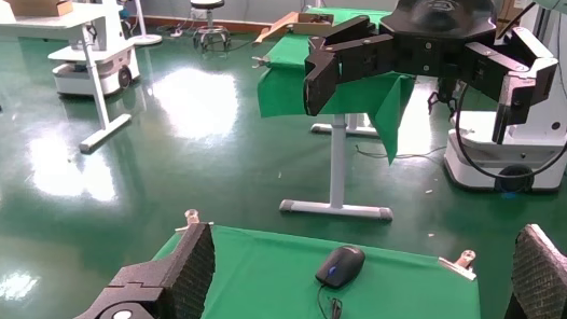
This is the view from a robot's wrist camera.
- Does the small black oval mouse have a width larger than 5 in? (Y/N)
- N
